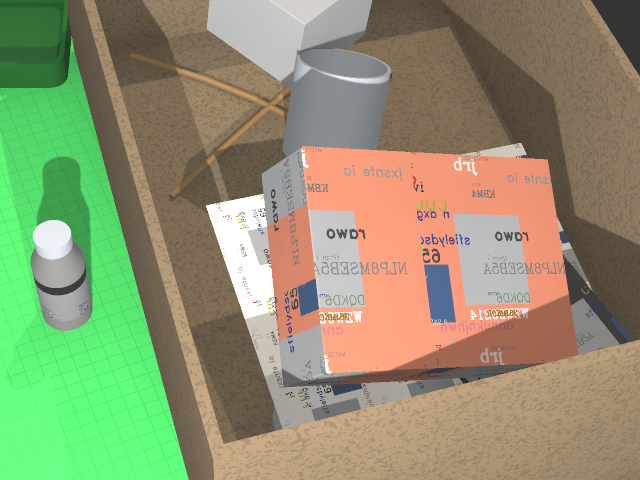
(1) Could you work out the distance between the box @ (414, 266) and pixel (529, 358) (centimeters)? A rough figure will do. Say it as you would aloud.
Solution: eleven centimetres
(2) Work out whether the box @ (414, 266) or the mug @ (336, 100) is the more distant one.
Solution: the mug
(3) The bottle @ (60, 277) and pixel (385, 142): which is further from the camera?
Solution: pixel (385, 142)
(4) Any idea how far pixel (202, 323) is from the bottle @ (60, 277) (centimeters)? A rough figure will do. Say it as you would aloud.
Solution: thirteen centimetres
